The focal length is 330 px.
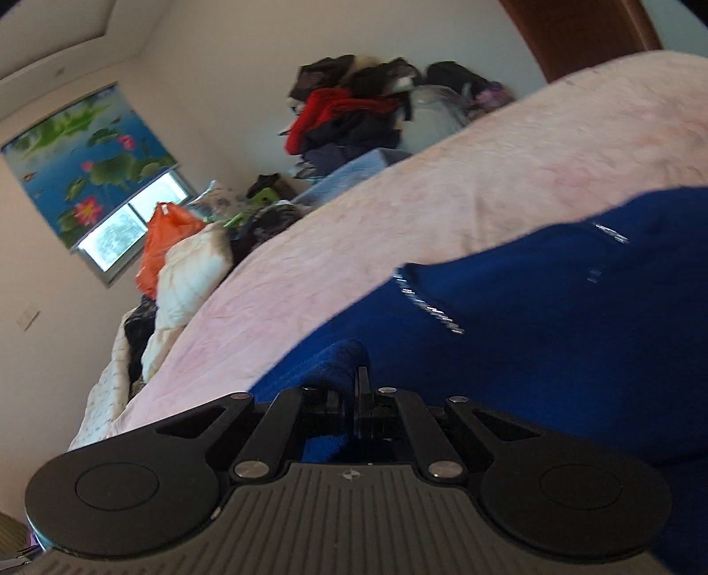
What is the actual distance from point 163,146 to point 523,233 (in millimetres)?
3020

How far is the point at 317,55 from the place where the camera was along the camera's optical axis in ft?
6.411

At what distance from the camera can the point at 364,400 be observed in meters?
0.098

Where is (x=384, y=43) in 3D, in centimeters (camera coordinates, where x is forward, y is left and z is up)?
(177.5, -23.6, 173.6)

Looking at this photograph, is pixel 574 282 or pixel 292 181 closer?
pixel 574 282

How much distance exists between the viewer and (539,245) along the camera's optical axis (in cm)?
24.7

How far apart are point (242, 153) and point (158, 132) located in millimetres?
839

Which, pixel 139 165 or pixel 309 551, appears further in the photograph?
pixel 139 165

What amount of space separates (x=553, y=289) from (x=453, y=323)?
0.280ft

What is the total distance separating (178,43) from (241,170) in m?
1.494

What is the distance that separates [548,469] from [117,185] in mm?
2821

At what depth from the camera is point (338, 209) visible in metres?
0.722

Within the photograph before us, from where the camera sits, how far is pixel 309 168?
5.867 feet

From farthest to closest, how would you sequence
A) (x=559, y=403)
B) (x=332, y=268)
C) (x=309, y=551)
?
(x=332, y=268) → (x=559, y=403) → (x=309, y=551)

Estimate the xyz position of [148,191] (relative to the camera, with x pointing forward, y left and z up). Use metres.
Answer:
(2.233, 1.638, 0.845)

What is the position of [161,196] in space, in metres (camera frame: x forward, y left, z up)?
(2.336, 1.561, 0.825)

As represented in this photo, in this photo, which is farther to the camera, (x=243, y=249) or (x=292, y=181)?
(x=292, y=181)

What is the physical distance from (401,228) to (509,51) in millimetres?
2115

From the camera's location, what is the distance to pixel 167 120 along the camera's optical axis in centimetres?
241.0

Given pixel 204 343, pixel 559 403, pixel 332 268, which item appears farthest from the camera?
pixel 204 343

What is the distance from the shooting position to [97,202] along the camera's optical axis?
6.068 feet

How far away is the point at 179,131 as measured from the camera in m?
2.498

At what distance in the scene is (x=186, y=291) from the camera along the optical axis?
2.870ft
